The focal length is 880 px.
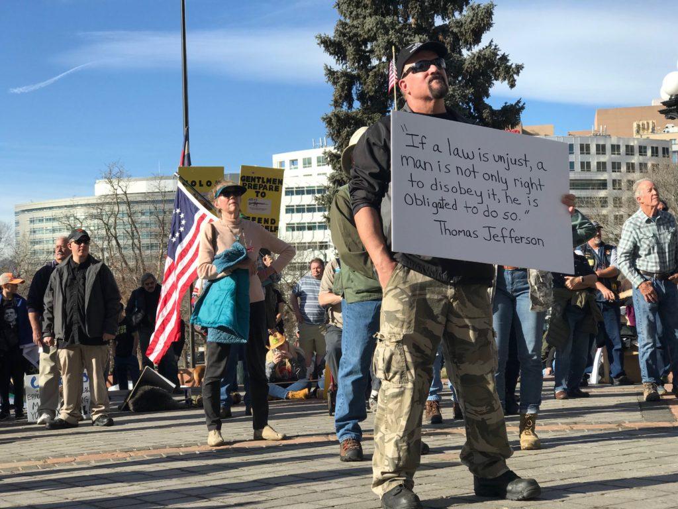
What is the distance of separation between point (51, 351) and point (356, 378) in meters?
5.51

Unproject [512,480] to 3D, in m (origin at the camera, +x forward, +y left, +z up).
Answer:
(4.50, -0.89, -1.15)

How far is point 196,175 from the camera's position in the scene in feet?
41.5

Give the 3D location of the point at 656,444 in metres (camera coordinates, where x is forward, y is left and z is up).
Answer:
(6.24, -2.24, -1.34)

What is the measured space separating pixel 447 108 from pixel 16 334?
30.6 feet

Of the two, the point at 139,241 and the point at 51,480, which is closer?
the point at 51,480

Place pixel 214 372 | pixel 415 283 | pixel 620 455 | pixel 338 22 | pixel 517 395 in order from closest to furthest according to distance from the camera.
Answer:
pixel 415 283
pixel 620 455
pixel 214 372
pixel 517 395
pixel 338 22

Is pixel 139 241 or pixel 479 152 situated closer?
pixel 479 152

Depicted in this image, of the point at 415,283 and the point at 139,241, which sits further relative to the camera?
the point at 139,241

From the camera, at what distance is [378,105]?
33.7 meters

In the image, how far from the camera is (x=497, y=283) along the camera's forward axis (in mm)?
7062

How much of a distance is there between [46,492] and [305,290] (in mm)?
8885

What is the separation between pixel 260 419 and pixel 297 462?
4.55ft

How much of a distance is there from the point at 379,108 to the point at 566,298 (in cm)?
2447

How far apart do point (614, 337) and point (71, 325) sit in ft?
25.8

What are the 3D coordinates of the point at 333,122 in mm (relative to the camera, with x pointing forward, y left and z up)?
(33344, 212, 4961)

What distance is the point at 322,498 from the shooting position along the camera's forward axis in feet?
15.6

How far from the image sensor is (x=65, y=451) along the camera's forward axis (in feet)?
24.9

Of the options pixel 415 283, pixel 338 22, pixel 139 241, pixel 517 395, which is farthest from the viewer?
pixel 139 241

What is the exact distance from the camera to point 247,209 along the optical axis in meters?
13.3

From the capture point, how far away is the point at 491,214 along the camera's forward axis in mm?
4668

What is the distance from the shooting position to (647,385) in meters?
9.64

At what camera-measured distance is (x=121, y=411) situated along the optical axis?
40.0 feet
